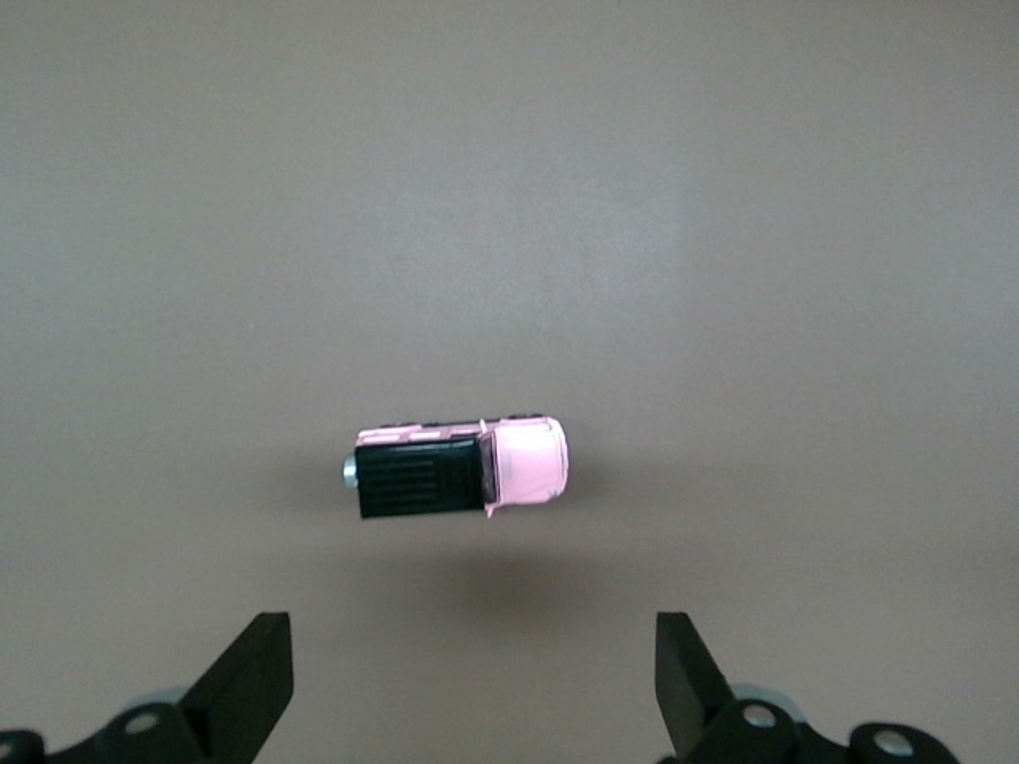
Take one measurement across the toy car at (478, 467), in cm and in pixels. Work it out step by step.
True size ≈ 12.8 cm
Endpoints: (344, 478), (568, 460)
Apparent size = sqrt((568 - 344)^2 + (478 - 460)^2) = 225 px
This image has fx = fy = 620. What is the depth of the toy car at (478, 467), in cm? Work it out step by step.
Depth = focal length * true size / apparent size = 620 * 12.8 / 225 = 35.3 cm
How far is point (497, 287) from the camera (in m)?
0.380
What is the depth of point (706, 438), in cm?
38.9
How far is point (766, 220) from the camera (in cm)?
37.6
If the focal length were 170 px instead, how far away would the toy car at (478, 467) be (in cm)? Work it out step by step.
Depth = focal length * true size / apparent size = 170 * 12.8 / 225 = 9.7 cm
